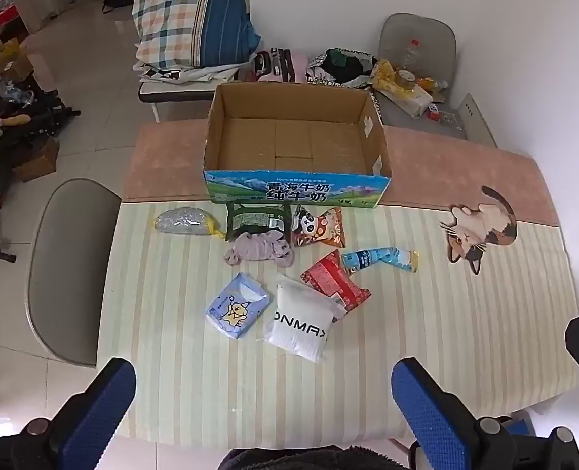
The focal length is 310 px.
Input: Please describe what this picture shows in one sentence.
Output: An open, empty cardboard box stands at the back of a table with a striped covering, with several colorful packages and a crumpled purple item laid out in front of it, and chairs around the table.
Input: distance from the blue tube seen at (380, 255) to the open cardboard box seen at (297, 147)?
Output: My estimate is 10.8 inches.
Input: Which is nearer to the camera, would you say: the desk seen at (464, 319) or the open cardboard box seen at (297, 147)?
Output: The desk, I think.
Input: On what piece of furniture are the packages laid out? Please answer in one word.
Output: Table
